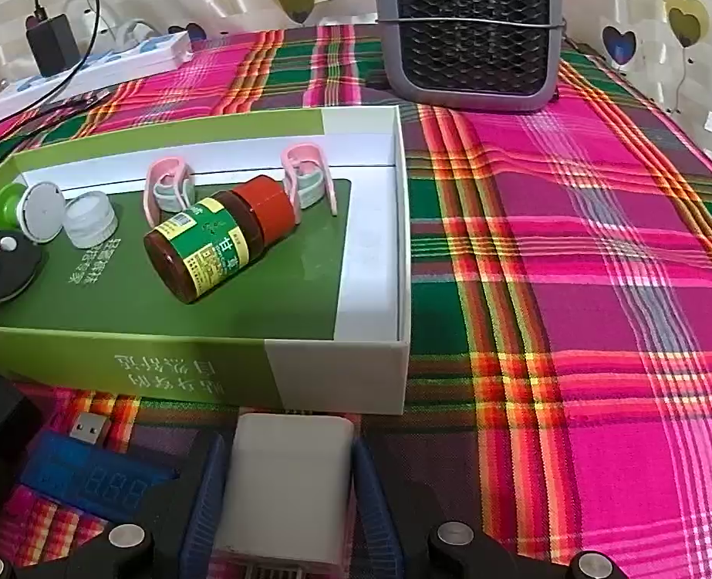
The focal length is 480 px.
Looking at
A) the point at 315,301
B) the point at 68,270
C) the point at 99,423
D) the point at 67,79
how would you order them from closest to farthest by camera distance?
the point at 99,423 < the point at 315,301 < the point at 68,270 < the point at 67,79

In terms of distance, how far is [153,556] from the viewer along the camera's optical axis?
0.066 m

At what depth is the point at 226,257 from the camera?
170mm

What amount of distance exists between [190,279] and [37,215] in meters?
0.118

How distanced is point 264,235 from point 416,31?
0.561ft

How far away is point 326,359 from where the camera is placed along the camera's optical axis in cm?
12.3

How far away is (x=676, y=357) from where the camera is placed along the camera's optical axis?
15.2 cm

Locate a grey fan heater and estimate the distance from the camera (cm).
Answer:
(469, 20), 24.4 cm

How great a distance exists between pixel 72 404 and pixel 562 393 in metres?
0.172

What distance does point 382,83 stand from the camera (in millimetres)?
325

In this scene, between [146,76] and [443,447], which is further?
[146,76]

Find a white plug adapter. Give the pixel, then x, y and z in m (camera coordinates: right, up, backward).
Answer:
[283, 498], at (-0.017, -0.051, -0.107)

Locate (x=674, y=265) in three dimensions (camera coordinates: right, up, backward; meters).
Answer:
(0.150, 0.014, -0.186)

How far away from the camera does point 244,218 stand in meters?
0.173

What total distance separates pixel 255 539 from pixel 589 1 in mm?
578

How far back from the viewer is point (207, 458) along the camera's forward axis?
0.099 metres

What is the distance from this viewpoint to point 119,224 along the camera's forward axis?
221mm

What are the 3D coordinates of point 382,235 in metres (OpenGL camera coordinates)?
(0.012, 0.023, -0.201)

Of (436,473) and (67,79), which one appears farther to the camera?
(67,79)

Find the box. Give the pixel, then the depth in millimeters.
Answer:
(326, 370), 127 millimeters
